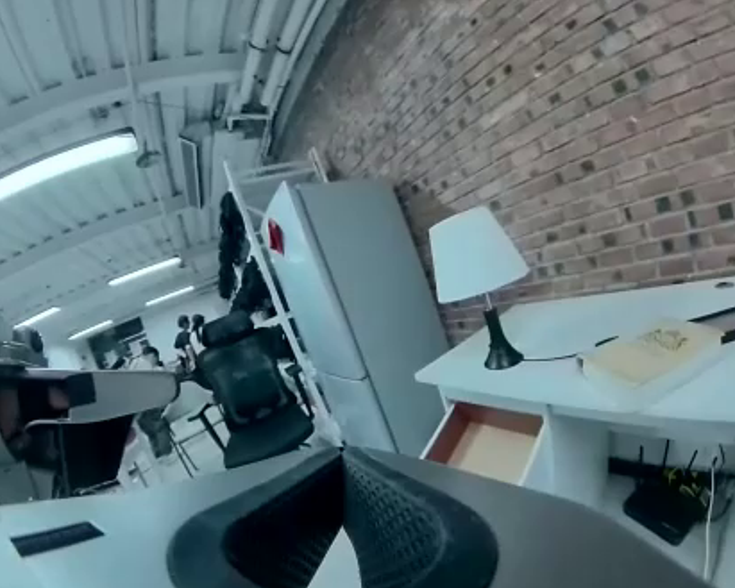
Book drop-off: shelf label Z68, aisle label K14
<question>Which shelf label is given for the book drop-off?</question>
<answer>Shelf label Z68</answer>
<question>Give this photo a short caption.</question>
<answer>Workshop corner with lamp and fridge</answer>
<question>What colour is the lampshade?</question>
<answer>The lampshade is white.</answer>
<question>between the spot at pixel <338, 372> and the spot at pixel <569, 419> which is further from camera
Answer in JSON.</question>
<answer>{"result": "spot at pixel <338, 372>"}</answer>
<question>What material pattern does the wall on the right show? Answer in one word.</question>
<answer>Brick</answer>
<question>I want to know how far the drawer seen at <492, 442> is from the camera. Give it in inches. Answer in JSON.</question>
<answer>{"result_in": 26.7}</answer>
